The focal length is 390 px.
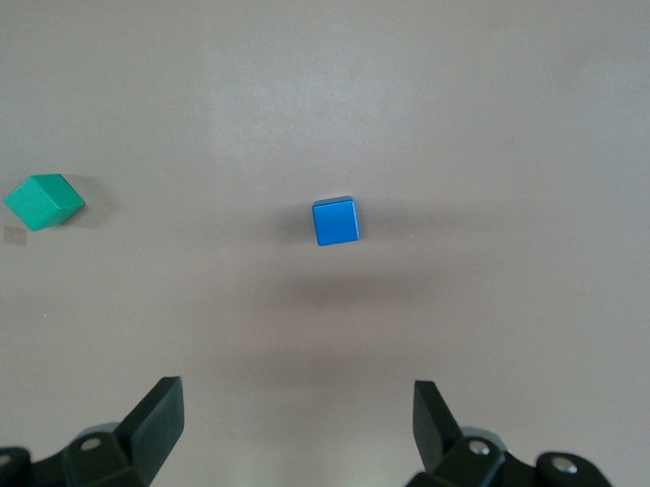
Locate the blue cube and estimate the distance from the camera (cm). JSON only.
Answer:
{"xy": [335, 221], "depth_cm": 46.1}

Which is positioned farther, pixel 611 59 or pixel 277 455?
pixel 277 455

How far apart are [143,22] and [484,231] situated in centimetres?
49.3

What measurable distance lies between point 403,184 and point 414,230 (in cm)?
6.3

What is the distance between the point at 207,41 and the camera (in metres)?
0.465

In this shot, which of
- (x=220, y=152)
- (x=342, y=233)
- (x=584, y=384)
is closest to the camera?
(x=342, y=233)

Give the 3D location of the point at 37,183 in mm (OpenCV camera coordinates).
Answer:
(-344, -74, 461)

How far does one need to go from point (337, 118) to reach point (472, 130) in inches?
6.60

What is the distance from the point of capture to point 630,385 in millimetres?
558

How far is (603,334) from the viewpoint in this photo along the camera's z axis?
0.542 meters

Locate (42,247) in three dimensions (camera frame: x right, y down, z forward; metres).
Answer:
(-0.385, 0.003, 0.525)

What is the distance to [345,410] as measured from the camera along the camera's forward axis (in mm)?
573

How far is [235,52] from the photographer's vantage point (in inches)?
18.41

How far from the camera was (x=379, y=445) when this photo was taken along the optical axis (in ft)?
1.923

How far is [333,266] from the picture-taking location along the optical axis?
1.721ft

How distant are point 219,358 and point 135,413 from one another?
0.458 metres

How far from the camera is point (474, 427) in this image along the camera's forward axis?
57.4 cm
